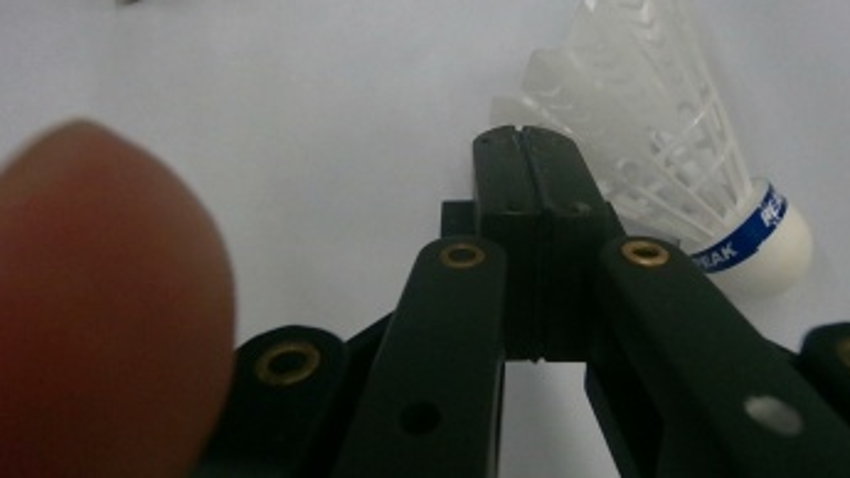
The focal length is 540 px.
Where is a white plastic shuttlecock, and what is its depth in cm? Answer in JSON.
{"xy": [619, 89], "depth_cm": 13.8}
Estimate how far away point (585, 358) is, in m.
0.08
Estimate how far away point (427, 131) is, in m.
0.16
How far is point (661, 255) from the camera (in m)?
0.08
